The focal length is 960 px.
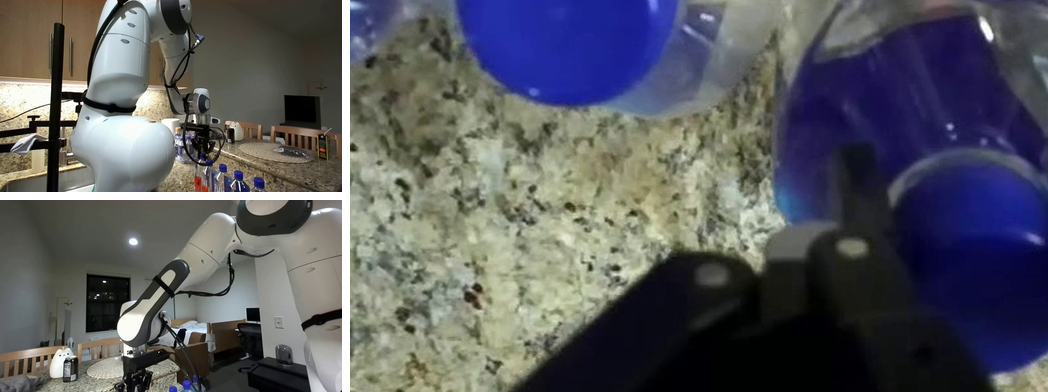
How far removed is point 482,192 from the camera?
0.348 meters

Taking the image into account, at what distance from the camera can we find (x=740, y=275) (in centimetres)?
12.1

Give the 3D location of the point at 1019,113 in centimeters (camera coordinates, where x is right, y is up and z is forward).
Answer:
(5.7, 1.5, 16.5)

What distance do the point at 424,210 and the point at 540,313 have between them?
5.6cm

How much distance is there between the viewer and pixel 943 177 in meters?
0.148

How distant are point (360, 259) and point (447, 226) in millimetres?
36

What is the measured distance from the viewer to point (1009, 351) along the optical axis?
0.149 m

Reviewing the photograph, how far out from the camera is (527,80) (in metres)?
0.138

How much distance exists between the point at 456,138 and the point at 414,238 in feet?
0.141

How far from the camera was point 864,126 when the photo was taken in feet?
0.555

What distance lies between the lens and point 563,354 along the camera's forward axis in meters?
0.108

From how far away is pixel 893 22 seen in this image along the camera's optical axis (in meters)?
0.176

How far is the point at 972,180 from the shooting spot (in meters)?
0.147

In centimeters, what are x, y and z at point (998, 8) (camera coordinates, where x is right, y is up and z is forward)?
(5.6, 3.5, 17.4)

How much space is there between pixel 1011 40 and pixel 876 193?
4.8 centimetres

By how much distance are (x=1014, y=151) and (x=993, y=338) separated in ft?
0.112

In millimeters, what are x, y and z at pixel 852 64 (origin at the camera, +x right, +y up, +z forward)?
(28, 24, 175)

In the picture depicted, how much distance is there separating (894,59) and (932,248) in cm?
4.3
